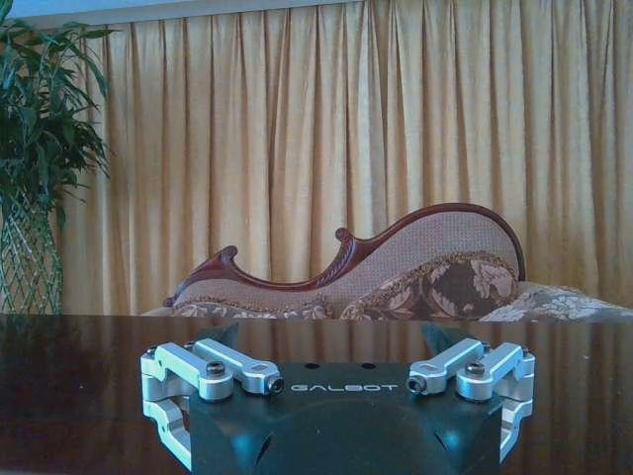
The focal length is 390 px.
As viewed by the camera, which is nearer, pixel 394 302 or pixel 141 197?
pixel 394 302

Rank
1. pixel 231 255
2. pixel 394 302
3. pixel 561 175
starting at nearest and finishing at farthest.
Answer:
pixel 394 302, pixel 231 255, pixel 561 175

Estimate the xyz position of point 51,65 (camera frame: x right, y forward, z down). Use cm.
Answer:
(-135.1, 199.0, -90.3)

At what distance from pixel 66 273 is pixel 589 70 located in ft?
11.454

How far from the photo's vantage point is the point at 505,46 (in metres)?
2.268

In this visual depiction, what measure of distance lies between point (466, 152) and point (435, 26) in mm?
790

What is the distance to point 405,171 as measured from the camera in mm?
2350

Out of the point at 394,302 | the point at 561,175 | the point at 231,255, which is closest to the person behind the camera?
the point at 394,302

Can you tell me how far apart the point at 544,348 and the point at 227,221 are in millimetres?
2178

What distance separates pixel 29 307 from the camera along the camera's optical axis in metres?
1.869

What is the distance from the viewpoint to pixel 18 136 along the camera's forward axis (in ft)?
5.939

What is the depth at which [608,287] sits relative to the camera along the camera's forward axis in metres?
2.214

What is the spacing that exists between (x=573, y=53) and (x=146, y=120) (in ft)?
8.616

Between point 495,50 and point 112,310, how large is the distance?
2.881m

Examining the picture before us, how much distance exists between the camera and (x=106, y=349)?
1.730 ft

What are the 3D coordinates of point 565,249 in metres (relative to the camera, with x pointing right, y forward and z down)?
(1.479, 2.250, 0.058)

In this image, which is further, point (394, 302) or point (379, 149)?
point (379, 149)

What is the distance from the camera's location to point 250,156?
8.037ft

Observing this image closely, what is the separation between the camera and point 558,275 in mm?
2257

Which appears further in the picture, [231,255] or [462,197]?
[462,197]

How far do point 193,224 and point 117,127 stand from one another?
0.831 metres

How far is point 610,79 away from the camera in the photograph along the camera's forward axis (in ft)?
7.246

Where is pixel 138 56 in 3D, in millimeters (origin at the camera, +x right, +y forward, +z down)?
(-1142, 2529, -1205)
